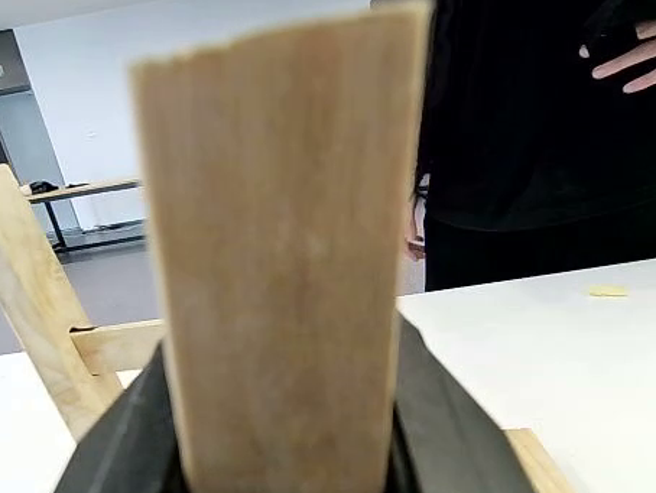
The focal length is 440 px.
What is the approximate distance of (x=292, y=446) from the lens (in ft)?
0.185

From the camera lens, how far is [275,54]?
0.045 m

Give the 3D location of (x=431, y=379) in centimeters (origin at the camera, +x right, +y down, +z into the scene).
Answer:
(1.6, 2.1, 6.9)

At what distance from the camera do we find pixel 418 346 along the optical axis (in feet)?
0.249

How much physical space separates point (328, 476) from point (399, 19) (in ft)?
0.181

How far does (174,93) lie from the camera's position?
4.5 cm

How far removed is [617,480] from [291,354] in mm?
262

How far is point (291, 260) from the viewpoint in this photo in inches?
2.09

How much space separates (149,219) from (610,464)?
28.8 cm

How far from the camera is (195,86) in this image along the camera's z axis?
0.148ft

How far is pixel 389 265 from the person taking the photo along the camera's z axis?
54mm

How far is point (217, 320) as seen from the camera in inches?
2.11

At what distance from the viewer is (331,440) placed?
57 millimetres

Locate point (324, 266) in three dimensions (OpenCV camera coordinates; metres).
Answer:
(0.000, 0.003, 0.054)

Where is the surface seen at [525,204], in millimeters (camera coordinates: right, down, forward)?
(250, -52, 576)

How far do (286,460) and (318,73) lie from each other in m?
0.048
